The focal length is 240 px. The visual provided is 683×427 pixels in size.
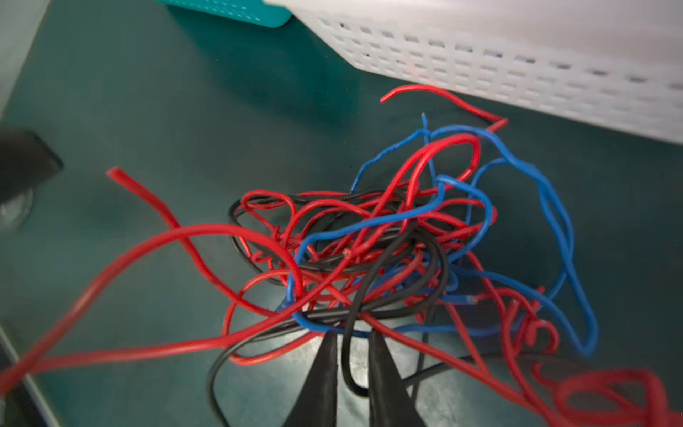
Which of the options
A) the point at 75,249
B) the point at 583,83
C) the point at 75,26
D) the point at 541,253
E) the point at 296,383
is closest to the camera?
the point at 583,83

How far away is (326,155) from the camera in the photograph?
17.5 cm

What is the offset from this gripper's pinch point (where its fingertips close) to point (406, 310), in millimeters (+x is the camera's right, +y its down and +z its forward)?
(22, -12, 1)

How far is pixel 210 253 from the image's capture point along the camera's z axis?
19.8cm

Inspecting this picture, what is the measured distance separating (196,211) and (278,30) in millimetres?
162

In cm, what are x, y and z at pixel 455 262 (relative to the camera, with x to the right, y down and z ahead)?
(5.7, 3.0, 13.5)

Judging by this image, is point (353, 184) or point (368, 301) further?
point (353, 184)

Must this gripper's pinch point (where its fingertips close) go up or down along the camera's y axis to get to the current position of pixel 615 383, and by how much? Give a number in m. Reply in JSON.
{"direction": "down", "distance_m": 0.027}

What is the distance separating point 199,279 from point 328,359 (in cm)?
17.1

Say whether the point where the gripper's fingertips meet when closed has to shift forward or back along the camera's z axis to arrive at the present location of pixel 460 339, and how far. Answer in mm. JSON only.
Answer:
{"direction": "forward", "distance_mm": 39}

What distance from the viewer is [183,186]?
0.218 metres

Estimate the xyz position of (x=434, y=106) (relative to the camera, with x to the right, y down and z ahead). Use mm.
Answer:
(52, -60, 155)

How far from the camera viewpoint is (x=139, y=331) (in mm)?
211

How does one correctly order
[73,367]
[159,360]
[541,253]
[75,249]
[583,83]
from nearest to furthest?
[583,83], [541,253], [159,360], [73,367], [75,249]

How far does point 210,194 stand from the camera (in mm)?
206

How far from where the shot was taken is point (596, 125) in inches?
4.93

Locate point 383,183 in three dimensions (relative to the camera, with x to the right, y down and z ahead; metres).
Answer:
(0.020, -0.014, 0.159)

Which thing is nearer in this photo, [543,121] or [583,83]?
[583,83]

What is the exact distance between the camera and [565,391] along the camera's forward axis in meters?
0.113

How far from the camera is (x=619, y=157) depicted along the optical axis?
12.2cm

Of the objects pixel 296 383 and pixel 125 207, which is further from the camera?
pixel 125 207

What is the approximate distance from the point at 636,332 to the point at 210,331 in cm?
25.8

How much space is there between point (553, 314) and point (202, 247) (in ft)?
0.795

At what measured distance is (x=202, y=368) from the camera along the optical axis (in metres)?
0.185

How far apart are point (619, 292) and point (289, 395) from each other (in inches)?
7.61

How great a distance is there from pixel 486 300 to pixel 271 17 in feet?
0.769

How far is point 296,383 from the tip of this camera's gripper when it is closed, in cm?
9.6
